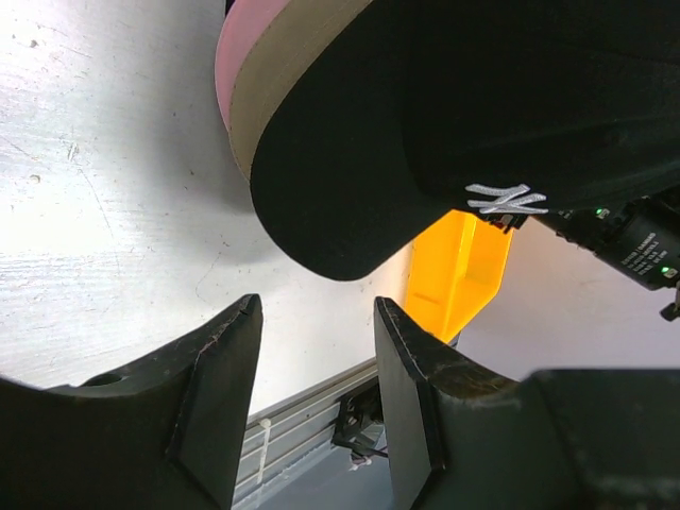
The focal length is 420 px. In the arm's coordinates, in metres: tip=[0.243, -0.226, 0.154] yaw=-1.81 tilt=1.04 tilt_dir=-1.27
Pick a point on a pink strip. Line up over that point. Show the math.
Pink strip: pixel (249, 18)
Going straight down, the gripper lands at: (113, 231)
Offset right in the picture ≈ 0.057 m
Offset up in the picture ≈ 0.099 m
Picture right, in the arm's axes = (cos(yaw), sin(yaw)) = (cos(-1.81), sin(-1.81)) = (-0.237, -0.972)
Picture up, in the arm's axes = (-sin(yaw), cos(yaw)) = (0.972, -0.237)
Move = offset right × picture right + offset up × picture up = 0.057 × (-0.237, -0.972) + 0.099 × (0.972, -0.237) = (0.083, -0.079) m
New position = tip + move = (0.243, -0.226) + (0.083, -0.079) = (0.326, -0.305) m
Distance to move = √(0.083² + (-0.079)²) = 0.115 m
Lined up before the move (within 0.02 m)? 0.115 ≥ 0.02, so no
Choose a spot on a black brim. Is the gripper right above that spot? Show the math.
Black brim: pixel (338, 201)
Going straight down, the gripper lands at: (113, 231)
Offset right in the picture ≈ 0.059 m
Offset up in the picture ≈ 0.019 m
Picture right, in the arm's axes = (cos(yaw), sin(yaw)) = (cos(-1.81), sin(-1.81)) = (-0.237, -0.972)
Picture up, in the arm's axes = (-sin(yaw), cos(yaw)) = (0.972, -0.237)
Move = offset right × picture right + offset up × picture up = 0.059 × (-0.237, -0.972) + 0.019 × (0.972, -0.237) = (0.004, -0.062) m
New position = tip + move = (0.243, -0.226) + (0.004, -0.062) = (0.247, -0.288) m
Distance to move = √(0.004² + (-0.062)²) = 0.062 m
Lined up (within 0.02 m)? 0.062 ≥ 0.02, so no
